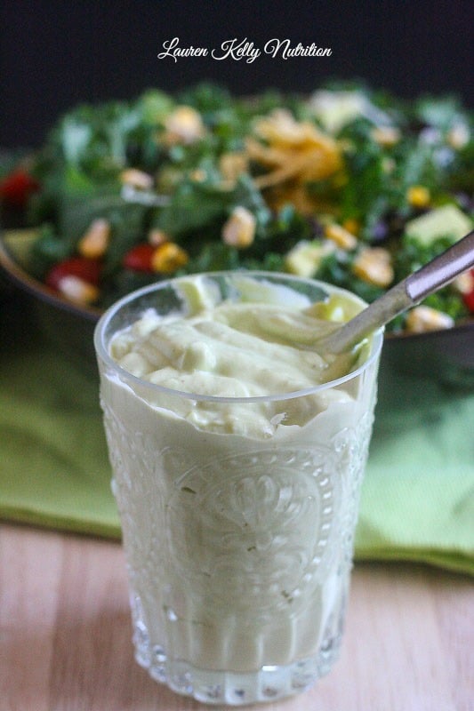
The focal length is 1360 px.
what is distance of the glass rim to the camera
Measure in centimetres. approximately 36.0 centimetres
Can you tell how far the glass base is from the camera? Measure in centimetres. approximately 41.6 centimetres
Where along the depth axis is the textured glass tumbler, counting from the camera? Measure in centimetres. approximately 37.8 centimetres
